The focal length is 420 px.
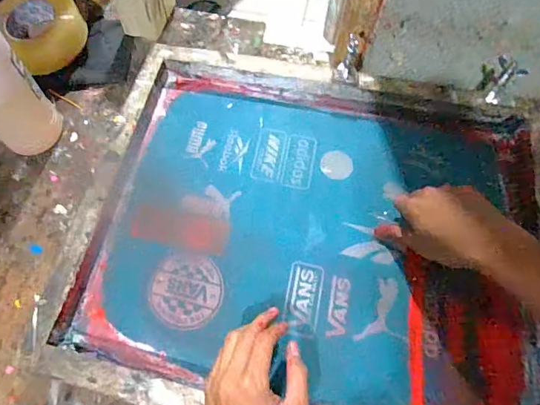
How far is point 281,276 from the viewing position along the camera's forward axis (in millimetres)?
520

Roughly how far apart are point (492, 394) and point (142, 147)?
48.4 cm

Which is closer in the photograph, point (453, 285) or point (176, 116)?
point (453, 285)

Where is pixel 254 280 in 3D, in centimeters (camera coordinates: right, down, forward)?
(-2.1, 9.0, 51.7)

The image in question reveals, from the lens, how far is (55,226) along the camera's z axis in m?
0.528

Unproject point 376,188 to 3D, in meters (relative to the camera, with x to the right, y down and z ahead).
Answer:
(0.132, -0.021, 0.559)

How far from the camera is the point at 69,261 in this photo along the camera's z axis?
1.550ft

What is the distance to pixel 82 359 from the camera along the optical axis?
1.431ft

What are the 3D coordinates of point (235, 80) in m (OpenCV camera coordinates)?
(-0.052, -0.182, 0.610)

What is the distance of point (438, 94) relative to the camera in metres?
0.598

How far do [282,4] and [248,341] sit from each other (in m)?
1.396

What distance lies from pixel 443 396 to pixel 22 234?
20.31 inches

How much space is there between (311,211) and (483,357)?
232 millimetres

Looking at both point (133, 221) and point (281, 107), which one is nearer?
point (133, 221)

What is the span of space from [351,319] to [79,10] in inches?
23.55

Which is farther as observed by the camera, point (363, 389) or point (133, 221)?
point (133, 221)

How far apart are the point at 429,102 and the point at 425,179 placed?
116 millimetres

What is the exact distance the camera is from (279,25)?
4.913ft

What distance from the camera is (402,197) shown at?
550 mm

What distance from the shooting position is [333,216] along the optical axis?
0.549 metres

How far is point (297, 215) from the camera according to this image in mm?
549
